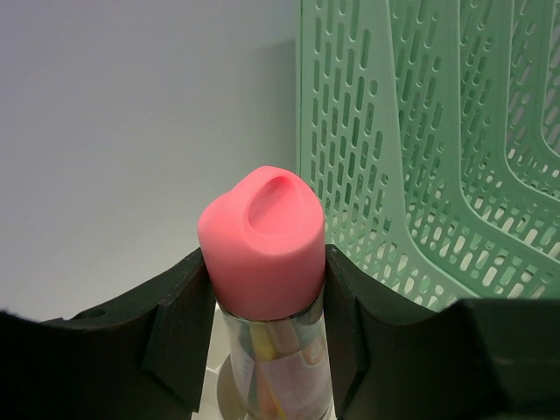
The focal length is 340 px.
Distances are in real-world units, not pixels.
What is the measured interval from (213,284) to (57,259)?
22.9cm

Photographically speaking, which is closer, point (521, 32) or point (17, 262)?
point (17, 262)

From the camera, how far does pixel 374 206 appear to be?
0.958 ft

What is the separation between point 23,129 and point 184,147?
0.384ft

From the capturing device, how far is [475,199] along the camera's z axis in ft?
1.275

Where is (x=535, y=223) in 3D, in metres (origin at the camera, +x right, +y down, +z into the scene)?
(0.260, 0.009, 0.348)

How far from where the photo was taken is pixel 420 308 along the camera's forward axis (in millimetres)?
80

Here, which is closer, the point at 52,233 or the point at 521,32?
the point at 52,233

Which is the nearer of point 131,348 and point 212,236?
point 131,348

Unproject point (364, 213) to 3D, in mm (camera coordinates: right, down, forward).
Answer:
(74, 0, 310)

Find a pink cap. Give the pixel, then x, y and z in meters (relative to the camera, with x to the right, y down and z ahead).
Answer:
[262, 241], at (-0.006, 0.008, 0.099)

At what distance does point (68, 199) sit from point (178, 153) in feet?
0.308

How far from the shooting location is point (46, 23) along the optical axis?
20.4cm

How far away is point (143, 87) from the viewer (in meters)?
0.258

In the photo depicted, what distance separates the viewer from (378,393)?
66 mm

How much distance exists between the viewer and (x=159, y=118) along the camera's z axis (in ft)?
0.911

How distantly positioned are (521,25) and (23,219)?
1.616 feet

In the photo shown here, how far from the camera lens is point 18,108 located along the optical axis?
0.217 metres
